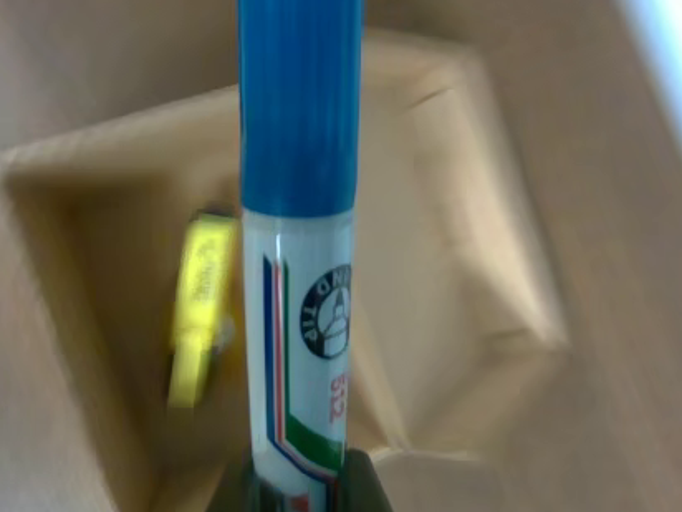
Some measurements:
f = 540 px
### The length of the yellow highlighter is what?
About 5.0 inches.

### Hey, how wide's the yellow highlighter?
Something like 1.2 inches.

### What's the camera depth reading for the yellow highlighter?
Somewhere near 13.3 inches.

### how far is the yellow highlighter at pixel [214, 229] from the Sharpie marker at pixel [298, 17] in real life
It's about 11.1 inches.

